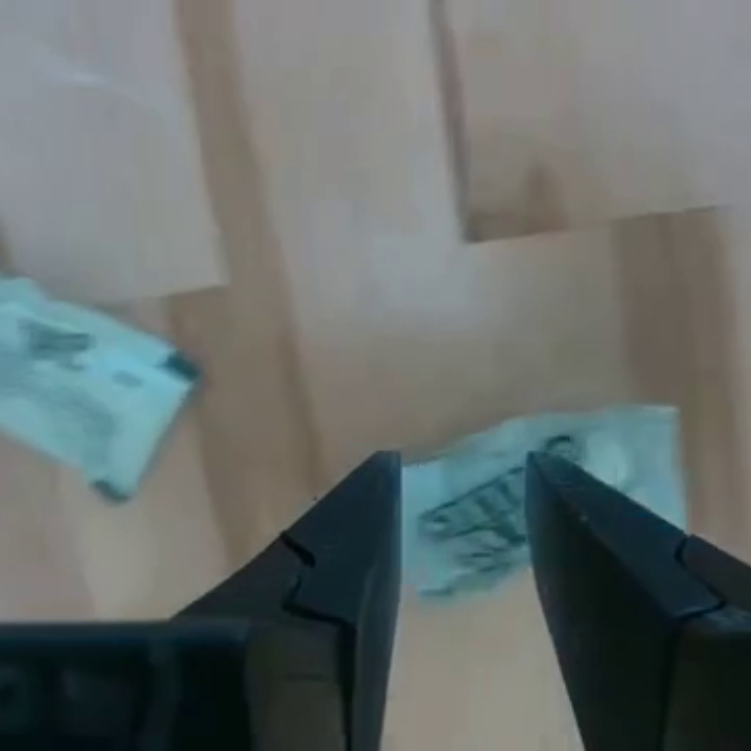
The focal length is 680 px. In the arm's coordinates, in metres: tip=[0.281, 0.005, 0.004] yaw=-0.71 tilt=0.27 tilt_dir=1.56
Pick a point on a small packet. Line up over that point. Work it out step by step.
Small packet: at (76, 382)
Where the gripper would land: (483, 468)
Error right in the image ≈ -0.076 m
Error up in the image ≈ 0.014 m
Image right, in the arm's axes = (cos(yaw), sin(yaw)) = (cos(-0.71), sin(-0.71)) = (0.758, -0.652)
Image up, in the arm's axes = (-sin(yaw), cos(yaw)) = (0.652, 0.758)
Move = error right · image right + error up · image up = -0.076 · (0.758, -0.652) + 0.014 · (0.652, 0.758) = (-0.048, 0.060) m
New position = tip + move = (0.281, 0.005) + (-0.048, 0.060) = (0.233, 0.065) m
Length of the move = √((-0.048)² + 0.060²) = 0.077 m
Lined up already (within 0.02 m)? 0.077 ≥ 0.02, so no
